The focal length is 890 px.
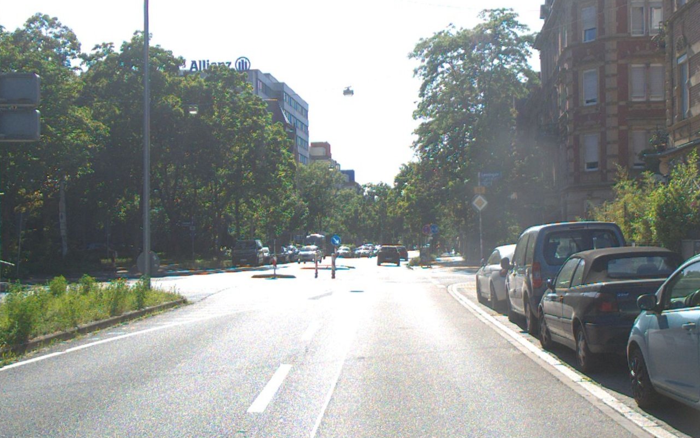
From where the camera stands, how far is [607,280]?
1049 cm

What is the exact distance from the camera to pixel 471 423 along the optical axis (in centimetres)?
762

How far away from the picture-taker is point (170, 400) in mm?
8626

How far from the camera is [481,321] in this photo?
17.6m

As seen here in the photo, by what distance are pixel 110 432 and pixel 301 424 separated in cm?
160

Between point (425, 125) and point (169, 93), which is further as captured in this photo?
point (425, 125)

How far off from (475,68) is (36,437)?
66.3 metres

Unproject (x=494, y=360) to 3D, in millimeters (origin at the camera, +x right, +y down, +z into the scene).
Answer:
(1928, 1809, 11786)

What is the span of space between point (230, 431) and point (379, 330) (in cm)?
871

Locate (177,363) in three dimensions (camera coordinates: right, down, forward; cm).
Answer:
(-218, 175, 1127)

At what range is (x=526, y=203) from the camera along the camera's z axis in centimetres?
7239

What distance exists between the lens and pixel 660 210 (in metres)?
21.6

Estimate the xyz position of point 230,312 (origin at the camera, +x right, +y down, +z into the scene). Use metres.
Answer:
(-2.56, 1.92, 19.10)

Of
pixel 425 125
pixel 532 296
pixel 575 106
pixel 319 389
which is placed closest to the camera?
pixel 319 389

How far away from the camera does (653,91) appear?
49304mm

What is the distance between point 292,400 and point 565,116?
46.3 meters

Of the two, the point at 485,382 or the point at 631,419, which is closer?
the point at 631,419

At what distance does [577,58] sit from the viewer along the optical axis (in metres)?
51.1

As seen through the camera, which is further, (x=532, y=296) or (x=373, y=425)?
(x=532, y=296)

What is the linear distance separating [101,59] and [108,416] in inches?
2237

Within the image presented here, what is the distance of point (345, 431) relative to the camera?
24.4 feet

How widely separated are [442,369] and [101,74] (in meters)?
54.3

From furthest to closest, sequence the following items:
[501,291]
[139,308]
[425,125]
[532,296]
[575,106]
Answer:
[425,125] > [575,106] > [501,291] > [139,308] > [532,296]
